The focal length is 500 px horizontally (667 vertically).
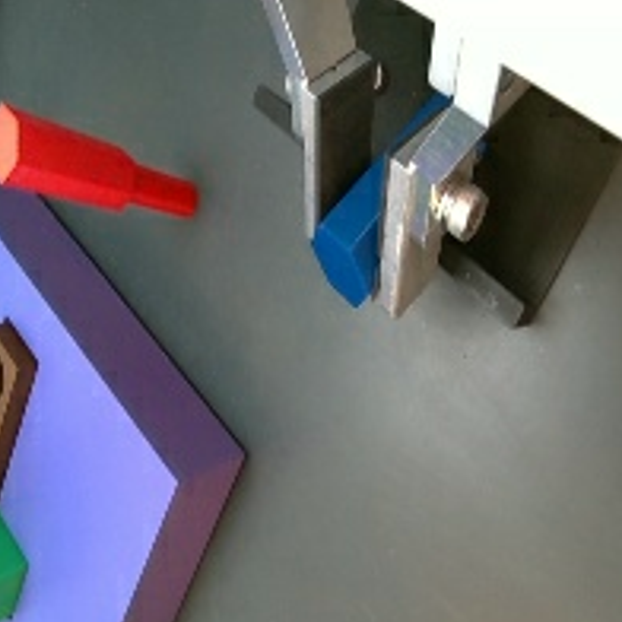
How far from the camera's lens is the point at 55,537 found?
25.7 centimetres

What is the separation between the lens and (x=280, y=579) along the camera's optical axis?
0.833 ft

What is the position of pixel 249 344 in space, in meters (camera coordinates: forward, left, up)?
(0.264, 0.032, -0.013)

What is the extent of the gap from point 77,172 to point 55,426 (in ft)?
0.336

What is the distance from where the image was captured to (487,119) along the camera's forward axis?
10.2cm

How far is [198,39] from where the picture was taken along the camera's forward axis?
11.07 inches

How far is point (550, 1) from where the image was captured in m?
0.066

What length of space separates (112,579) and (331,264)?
0.167 m

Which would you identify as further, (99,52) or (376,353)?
(99,52)

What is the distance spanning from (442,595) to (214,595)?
131mm

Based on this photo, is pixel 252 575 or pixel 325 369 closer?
pixel 325 369

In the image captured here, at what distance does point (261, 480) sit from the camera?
260mm

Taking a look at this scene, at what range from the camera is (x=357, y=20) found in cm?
22.8

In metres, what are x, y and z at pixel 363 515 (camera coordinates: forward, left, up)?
(0.232, -0.025, -0.073)

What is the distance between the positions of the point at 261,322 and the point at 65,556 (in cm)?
13.5

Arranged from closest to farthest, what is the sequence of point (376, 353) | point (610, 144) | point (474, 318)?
point (610, 144) < point (474, 318) < point (376, 353)

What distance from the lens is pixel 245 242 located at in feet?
0.870

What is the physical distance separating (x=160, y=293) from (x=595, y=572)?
0.243 meters

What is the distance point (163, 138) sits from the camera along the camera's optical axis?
29.3cm

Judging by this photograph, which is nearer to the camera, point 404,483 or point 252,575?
point 404,483

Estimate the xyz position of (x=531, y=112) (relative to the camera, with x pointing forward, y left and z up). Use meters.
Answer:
(0.191, -0.086, 0.058)

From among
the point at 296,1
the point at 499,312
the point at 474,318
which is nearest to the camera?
the point at 296,1

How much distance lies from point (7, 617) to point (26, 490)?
0.057 m
